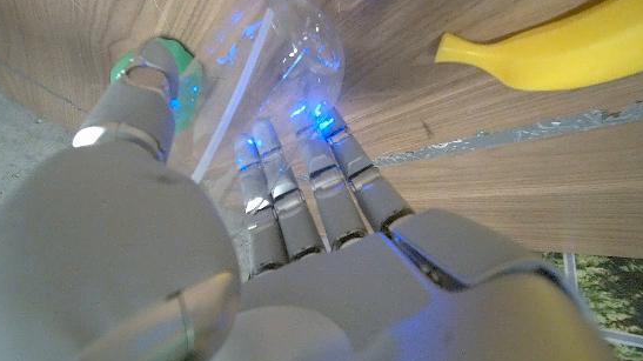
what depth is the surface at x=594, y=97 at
Approximately 189 millimeters
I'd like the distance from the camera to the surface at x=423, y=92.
Approximately 222 millimeters
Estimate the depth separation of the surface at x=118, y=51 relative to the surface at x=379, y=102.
Approximately 47 millimeters
